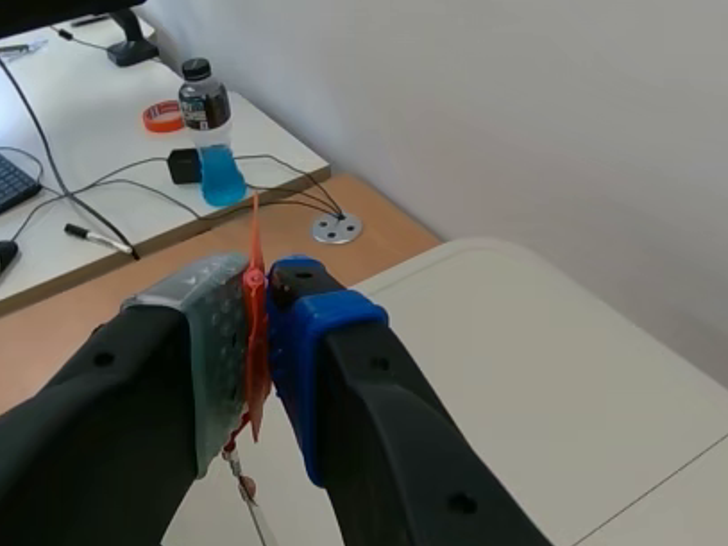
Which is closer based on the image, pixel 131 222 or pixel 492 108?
pixel 492 108

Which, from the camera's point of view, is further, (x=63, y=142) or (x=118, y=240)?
(x=63, y=142)

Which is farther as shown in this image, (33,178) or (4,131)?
(4,131)

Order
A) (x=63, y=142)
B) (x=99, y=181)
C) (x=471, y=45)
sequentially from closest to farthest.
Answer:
(x=471, y=45) < (x=99, y=181) < (x=63, y=142)

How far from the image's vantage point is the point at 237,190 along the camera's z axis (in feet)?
3.573

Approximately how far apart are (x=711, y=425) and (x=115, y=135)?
112.0 centimetres

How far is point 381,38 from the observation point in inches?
36.06

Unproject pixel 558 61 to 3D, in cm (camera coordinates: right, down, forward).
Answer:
(18.7, -20.3, 67.9)

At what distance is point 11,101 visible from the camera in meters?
1.419

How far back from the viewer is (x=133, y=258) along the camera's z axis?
3.323 feet

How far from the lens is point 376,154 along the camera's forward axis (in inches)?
41.47

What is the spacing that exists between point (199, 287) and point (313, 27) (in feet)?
3.336

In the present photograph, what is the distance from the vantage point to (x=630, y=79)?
61.9cm

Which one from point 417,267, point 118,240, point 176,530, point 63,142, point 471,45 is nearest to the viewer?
point 176,530

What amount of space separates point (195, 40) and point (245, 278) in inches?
59.75

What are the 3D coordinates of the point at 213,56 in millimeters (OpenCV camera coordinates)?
(-319, -458, 1463)

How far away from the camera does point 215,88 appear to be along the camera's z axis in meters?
0.966

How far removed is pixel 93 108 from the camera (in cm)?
137.2

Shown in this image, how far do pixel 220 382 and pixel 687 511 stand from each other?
0.398 m

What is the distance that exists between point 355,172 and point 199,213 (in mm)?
258

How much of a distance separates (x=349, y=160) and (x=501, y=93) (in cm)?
40.2

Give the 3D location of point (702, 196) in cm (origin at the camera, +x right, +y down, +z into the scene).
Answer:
(28.6, -6.5, 60.4)

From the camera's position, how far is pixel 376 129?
1.023 metres
